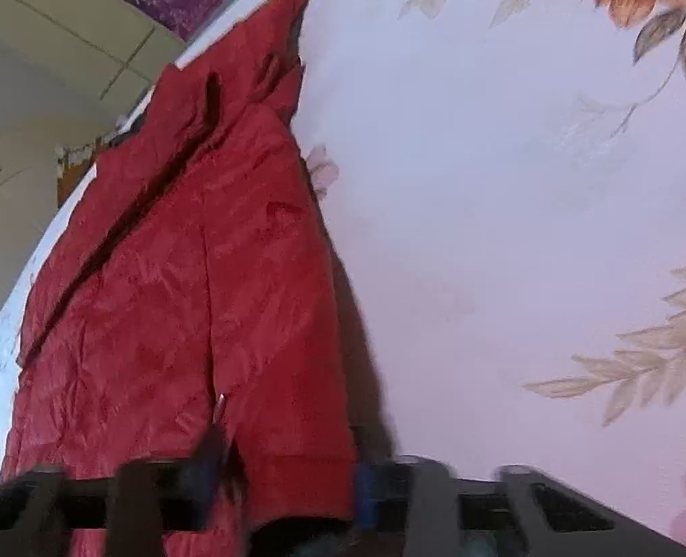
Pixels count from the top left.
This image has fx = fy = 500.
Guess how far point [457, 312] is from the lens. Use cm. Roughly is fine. About 17 centimeters
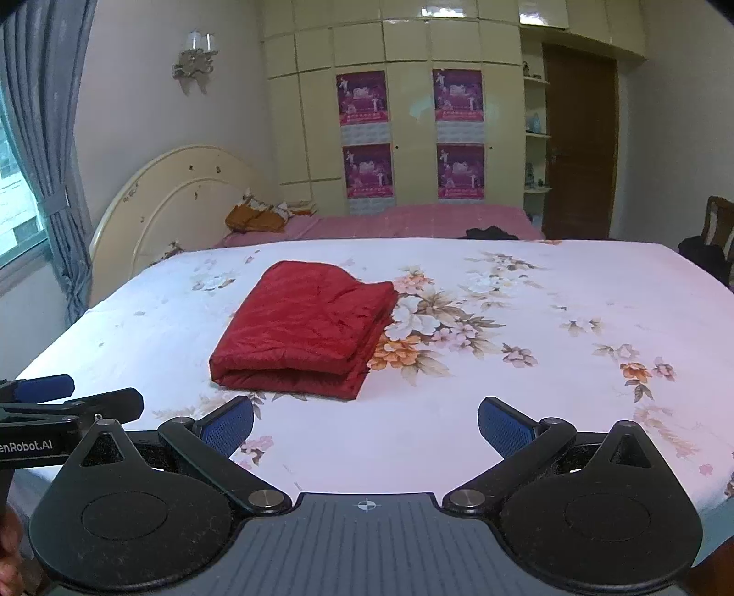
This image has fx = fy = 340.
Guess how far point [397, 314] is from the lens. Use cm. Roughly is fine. About 62 centimeters
